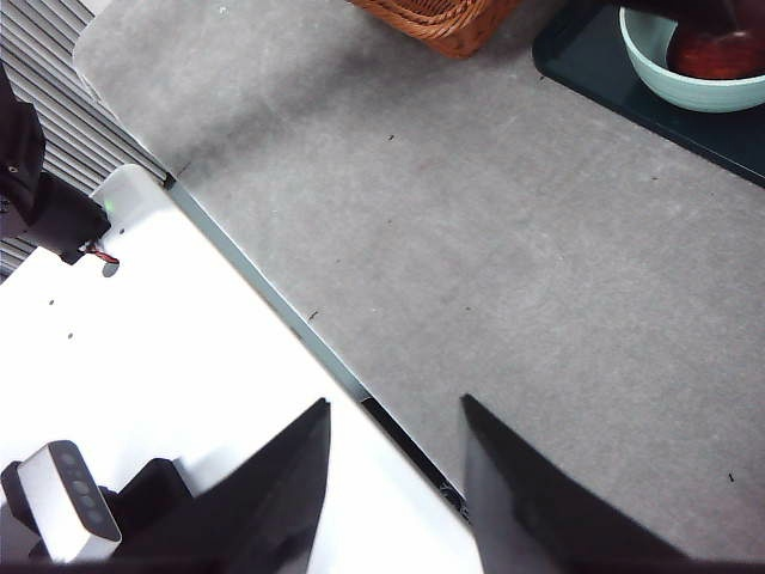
**Question:** Which way should the teal bowl at (647,32) slide to get closer to the centre of the photo, right or left?
**Answer:** left

**Question:** To move the teal bowl at (647,32) toward the frame edge it is already nearest, should the wrist yaw right or left?
**Answer:** left

